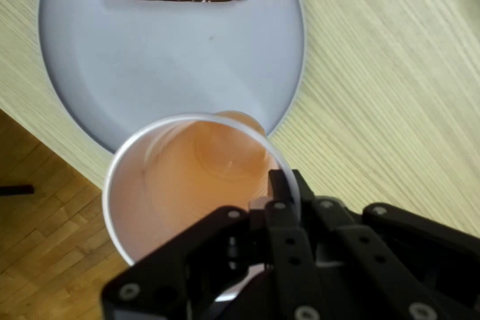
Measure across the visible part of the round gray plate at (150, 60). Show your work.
Actual span ≈ 26.3 cm
Opposite edges: (49, 75), (300, 75)
Span in the image = 300 - 49 = 251 px
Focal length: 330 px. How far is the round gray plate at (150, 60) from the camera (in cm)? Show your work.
Distance = focal length × actual span / span in the image = 330 × 26.3 / 251 = 34.6 cm
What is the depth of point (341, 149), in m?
0.353
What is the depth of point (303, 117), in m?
0.345
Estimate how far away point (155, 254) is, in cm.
10.1
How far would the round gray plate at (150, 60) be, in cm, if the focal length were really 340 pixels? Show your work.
Distance = focal length × actual span / span in the image = 340 × 26.3 / 251 = 35.6 cm
